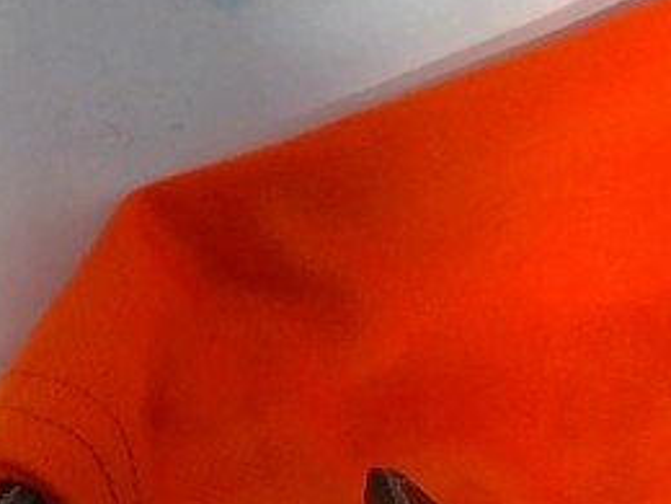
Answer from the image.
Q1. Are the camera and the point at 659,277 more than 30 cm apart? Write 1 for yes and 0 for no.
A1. 0

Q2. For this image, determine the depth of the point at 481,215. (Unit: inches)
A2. I'd say 7.1 in.

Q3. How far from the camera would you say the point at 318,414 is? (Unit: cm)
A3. It's roughly 18.0 cm from the lens.

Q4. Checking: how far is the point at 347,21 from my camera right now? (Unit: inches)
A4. I'd say 6.6 in.

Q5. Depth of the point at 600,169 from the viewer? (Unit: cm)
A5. Roughly 18.7 cm.

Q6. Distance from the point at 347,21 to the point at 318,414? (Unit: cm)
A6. Somewhere around 6.7 cm.

